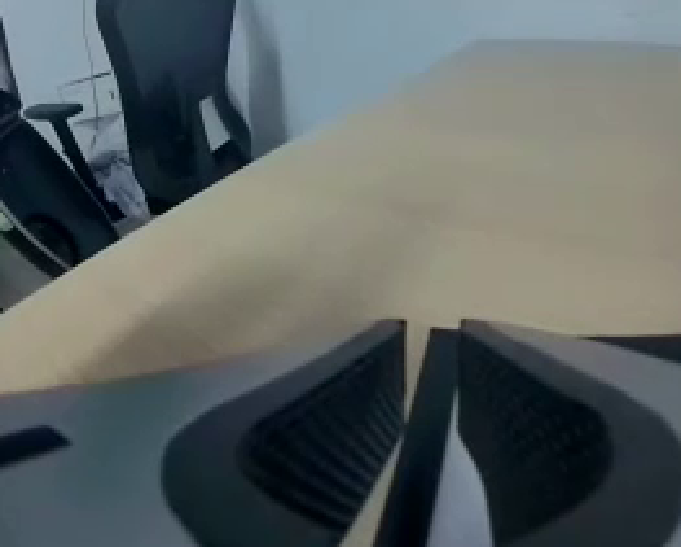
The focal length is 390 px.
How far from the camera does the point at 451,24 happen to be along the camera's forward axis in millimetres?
716

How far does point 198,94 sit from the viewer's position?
0.998 m

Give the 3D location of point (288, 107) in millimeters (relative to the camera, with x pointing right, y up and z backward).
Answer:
(-181, 507, -1176)

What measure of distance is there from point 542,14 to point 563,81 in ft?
1.028

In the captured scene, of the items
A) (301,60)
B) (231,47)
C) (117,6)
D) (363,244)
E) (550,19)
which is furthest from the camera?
(231,47)

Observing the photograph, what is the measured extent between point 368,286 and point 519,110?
0.299m

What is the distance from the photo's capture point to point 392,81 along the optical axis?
903 mm

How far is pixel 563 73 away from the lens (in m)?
0.448

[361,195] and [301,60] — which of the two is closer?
[361,195]

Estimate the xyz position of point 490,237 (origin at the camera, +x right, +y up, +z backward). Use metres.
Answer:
(0.103, 0.022, -0.261)

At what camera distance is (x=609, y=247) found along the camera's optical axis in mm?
223

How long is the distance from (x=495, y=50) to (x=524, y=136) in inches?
15.30

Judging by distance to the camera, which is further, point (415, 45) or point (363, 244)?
point (415, 45)

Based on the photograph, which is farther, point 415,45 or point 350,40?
point 350,40

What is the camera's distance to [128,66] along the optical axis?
791mm

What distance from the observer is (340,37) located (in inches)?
35.67

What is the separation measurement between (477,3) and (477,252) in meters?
0.700

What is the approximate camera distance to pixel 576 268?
0.221 meters

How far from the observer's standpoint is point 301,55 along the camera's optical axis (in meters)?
1.019

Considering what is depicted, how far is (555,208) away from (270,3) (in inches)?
42.50

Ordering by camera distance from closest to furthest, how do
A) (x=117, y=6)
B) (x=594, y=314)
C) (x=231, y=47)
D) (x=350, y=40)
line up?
(x=594, y=314), (x=117, y=6), (x=350, y=40), (x=231, y=47)

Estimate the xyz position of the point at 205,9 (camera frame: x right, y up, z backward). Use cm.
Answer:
(-40.2, 66.8, -89.6)

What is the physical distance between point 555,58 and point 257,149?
3.643ft
